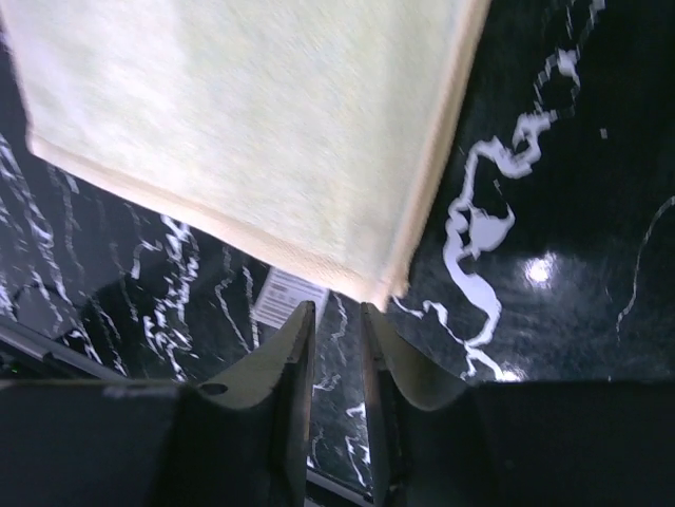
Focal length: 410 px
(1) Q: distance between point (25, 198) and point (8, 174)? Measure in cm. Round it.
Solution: 2
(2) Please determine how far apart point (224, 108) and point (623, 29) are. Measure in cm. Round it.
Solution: 15
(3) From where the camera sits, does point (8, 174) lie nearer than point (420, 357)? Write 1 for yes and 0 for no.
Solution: 0
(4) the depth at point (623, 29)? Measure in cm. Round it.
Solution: 11
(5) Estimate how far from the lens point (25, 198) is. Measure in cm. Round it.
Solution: 31
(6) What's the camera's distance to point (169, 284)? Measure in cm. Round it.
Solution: 27
